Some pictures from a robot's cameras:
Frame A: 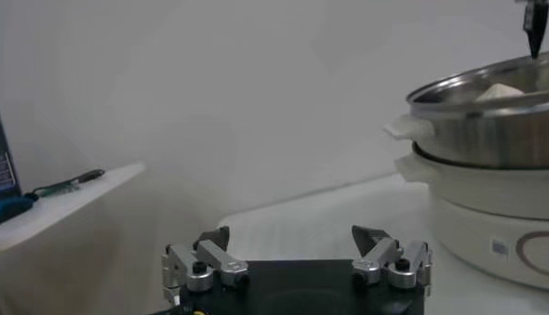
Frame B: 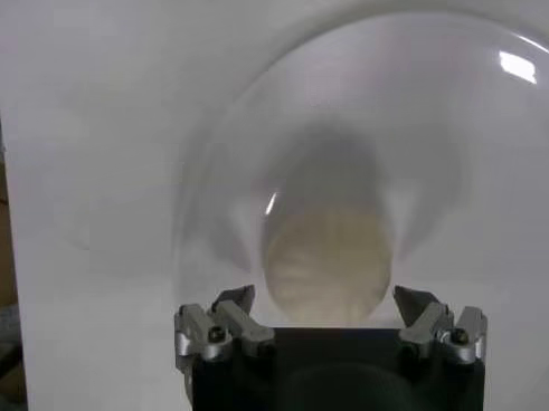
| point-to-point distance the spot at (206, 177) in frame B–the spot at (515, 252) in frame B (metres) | 0.214 |
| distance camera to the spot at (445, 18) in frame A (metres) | 0.652 |
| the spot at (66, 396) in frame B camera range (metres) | 0.263 |
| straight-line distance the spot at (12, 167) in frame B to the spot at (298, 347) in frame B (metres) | 0.220 |
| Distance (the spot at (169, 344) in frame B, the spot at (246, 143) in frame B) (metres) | 0.146 |
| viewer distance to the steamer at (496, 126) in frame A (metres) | 0.293 |
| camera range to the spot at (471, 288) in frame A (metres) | 0.353 |
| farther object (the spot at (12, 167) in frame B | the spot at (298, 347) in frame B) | spot at (12, 167) in frame B |
